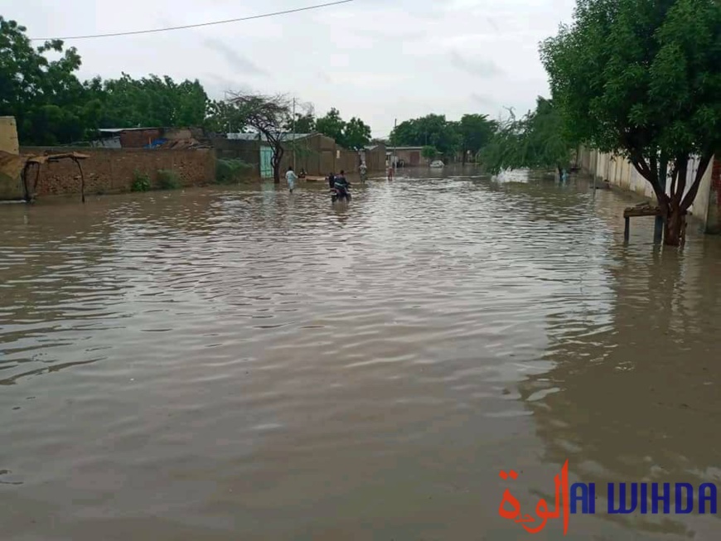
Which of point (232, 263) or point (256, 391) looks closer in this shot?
point (256, 391)

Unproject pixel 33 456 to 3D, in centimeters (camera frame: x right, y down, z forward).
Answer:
(-216, 123, 413)

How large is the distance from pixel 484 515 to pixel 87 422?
2.95 metres

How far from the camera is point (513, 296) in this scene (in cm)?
846

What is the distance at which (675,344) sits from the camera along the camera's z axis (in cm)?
633

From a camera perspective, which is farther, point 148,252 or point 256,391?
point 148,252

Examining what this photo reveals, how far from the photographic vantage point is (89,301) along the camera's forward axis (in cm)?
834

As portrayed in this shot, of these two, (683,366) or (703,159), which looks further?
(703,159)

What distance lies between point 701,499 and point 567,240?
1088 cm

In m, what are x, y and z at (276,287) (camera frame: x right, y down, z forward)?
(-1.23, 0.24, 9.16)

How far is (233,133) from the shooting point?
162 feet

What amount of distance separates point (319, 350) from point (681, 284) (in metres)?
5.97

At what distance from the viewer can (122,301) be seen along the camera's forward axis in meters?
8.28

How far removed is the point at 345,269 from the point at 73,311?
4.30m

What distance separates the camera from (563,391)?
5.12 meters

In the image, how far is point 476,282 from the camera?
9.39m

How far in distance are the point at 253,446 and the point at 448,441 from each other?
1.33 metres

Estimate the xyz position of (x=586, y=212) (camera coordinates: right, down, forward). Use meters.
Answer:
(7.53, -1.94, 20.86)

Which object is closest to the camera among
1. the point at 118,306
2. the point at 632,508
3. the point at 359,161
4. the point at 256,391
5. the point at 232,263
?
the point at 632,508

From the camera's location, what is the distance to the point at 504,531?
10.8 feet

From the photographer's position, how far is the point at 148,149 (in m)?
33.4

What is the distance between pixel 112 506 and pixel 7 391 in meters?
2.31

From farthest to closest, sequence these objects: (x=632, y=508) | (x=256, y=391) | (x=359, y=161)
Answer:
(x=359, y=161)
(x=256, y=391)
(x=632, y=508)
